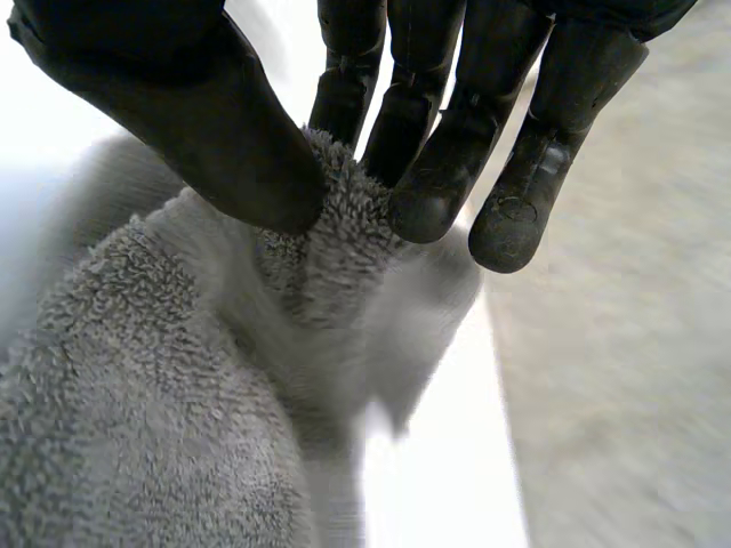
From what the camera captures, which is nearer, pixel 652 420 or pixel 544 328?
pixel 652 420

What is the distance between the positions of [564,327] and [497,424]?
165mm

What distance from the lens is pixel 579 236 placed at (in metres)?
0.652

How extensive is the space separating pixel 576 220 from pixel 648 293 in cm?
14.7

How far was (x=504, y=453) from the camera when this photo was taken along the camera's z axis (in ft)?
1.829

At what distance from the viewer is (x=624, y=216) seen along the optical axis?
0.628 meters

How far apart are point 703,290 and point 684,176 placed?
0.166 m

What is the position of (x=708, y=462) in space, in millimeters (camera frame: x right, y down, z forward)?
(373, 207, 480)

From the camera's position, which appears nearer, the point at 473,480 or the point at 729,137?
the point at 473,480

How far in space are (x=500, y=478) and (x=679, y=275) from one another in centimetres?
33.8

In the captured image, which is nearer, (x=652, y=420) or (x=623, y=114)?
(x=652, y=420)

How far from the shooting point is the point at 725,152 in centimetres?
58.8

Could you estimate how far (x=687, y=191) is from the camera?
596mm

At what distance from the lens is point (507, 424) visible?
603 millimetres

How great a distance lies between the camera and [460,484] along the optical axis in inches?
16.18

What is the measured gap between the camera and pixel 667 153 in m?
0.628

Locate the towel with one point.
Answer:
(150, 377)

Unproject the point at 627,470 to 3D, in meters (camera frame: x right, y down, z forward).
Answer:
(0.308, 0.232, 0.515)
